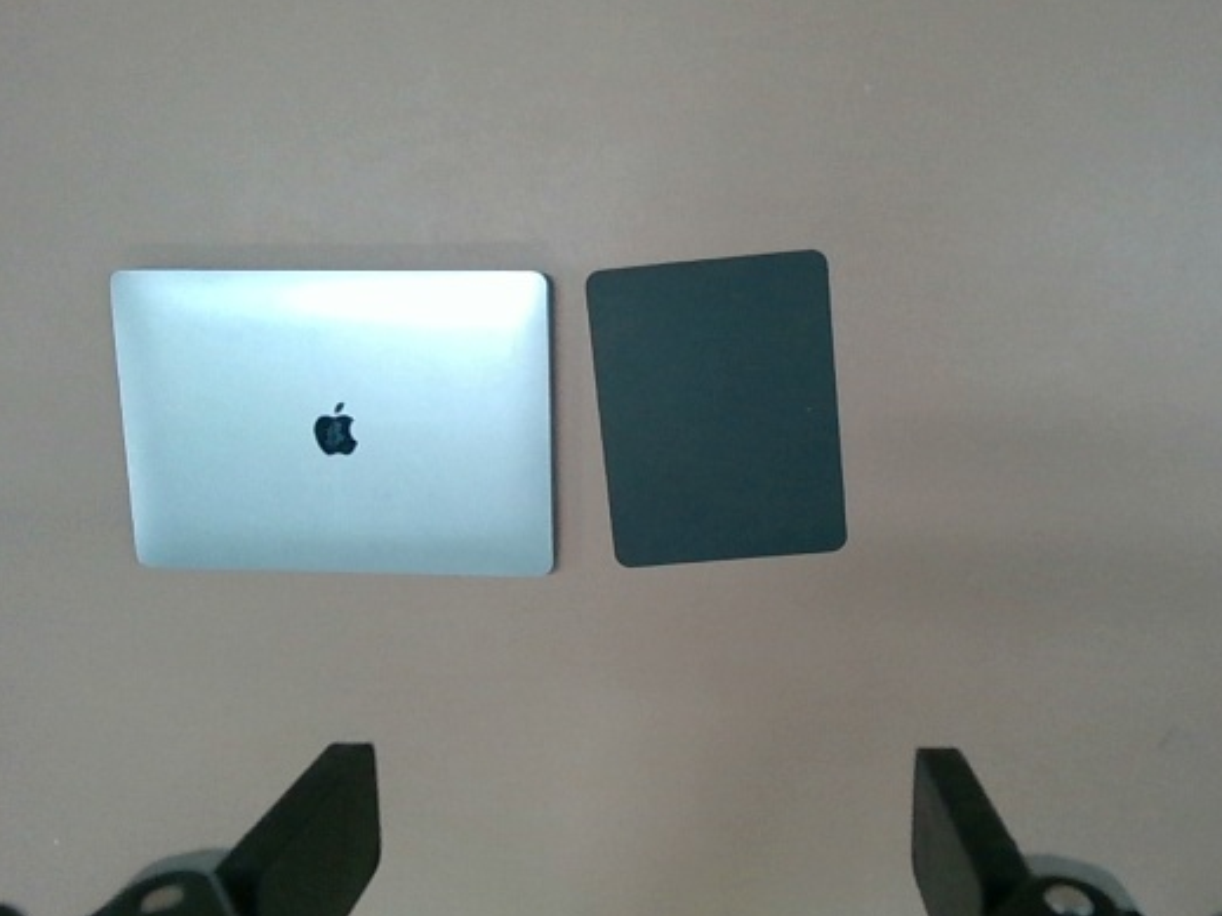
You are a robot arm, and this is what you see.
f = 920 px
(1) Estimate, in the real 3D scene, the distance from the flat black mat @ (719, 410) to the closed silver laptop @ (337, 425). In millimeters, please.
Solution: 266 mm
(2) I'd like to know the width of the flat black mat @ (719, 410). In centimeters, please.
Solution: 16.3 cm
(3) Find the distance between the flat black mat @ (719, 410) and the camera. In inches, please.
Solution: 24.9 in
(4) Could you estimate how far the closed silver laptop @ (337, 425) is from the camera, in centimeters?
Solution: 63.5 cm
